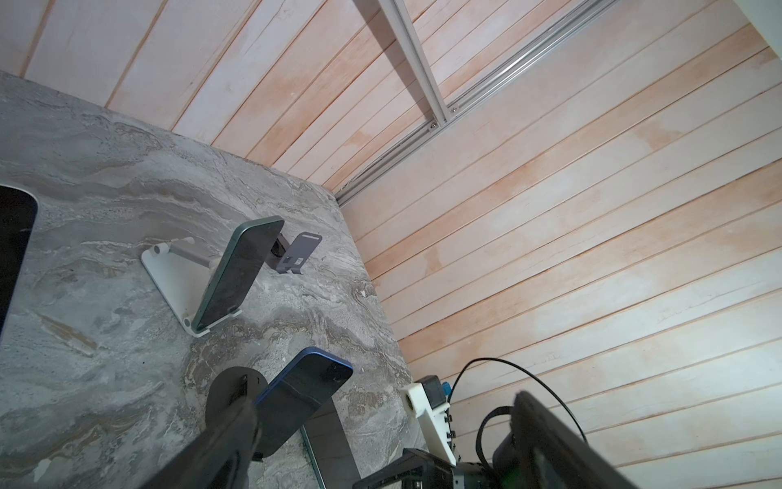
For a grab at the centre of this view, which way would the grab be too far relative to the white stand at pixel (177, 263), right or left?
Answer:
right
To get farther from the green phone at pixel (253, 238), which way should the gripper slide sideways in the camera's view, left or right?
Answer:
right
